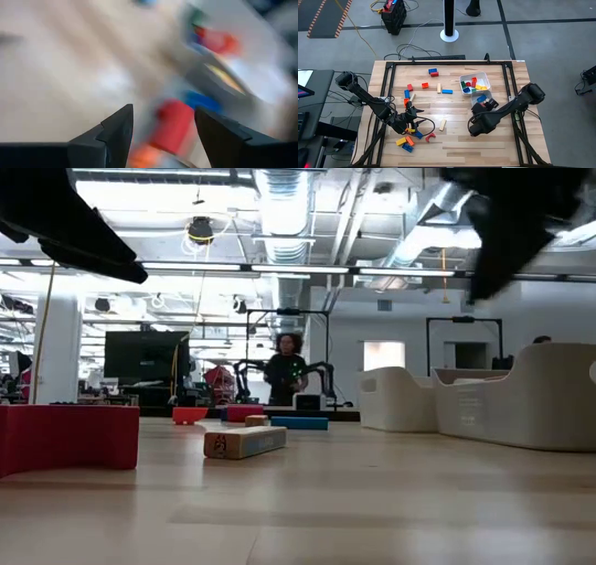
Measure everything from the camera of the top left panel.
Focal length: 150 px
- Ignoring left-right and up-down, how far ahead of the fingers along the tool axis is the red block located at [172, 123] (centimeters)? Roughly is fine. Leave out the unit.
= 6
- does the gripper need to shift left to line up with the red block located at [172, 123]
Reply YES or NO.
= NO
